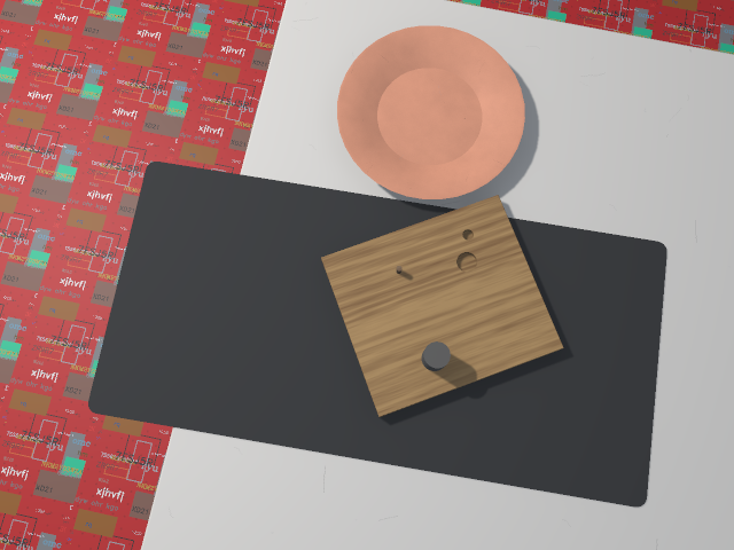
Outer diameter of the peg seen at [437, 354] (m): 0.024 metres
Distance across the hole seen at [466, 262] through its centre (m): 0.020 metres
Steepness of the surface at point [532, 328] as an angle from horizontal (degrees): 0 deg
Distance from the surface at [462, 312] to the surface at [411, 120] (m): 0.205 metres
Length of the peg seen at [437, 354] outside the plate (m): 0.029 metres
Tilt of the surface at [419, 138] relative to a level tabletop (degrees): 0 deg
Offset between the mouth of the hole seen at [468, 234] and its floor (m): 0.006 metres
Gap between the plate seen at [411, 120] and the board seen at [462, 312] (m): 0.012 metres
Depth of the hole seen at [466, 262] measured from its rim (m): 0.005 metres
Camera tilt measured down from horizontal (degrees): 77 deg
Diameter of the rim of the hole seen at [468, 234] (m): 0.011 metres
